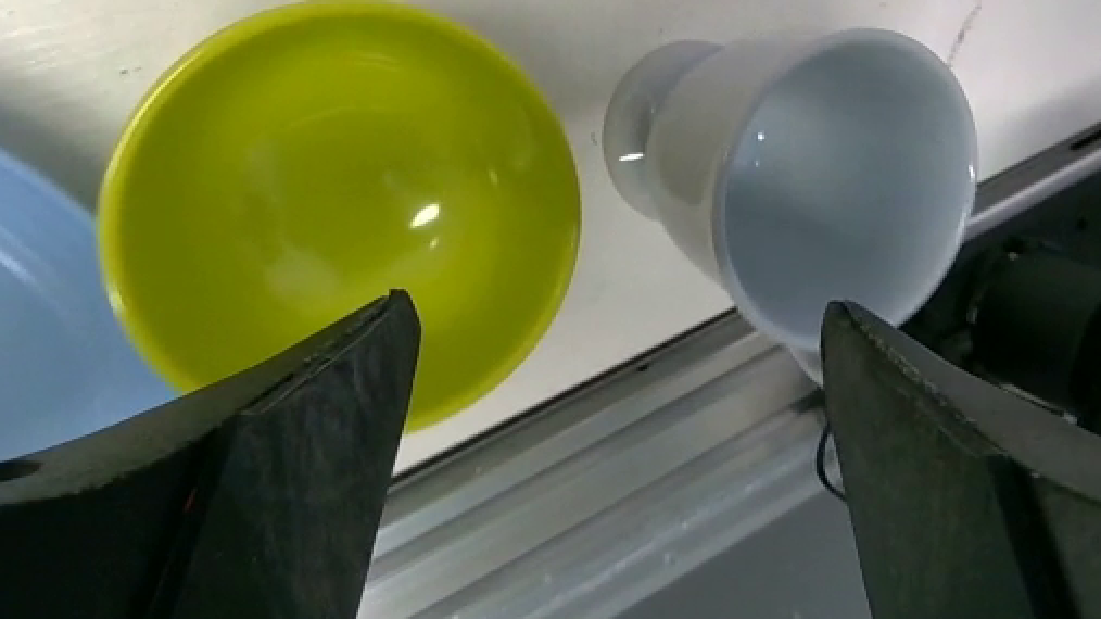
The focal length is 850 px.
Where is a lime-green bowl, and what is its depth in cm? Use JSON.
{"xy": [339, 153], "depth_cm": 23.9}
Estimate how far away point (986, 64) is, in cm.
36.3
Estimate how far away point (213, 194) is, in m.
0.215
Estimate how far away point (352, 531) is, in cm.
12.1
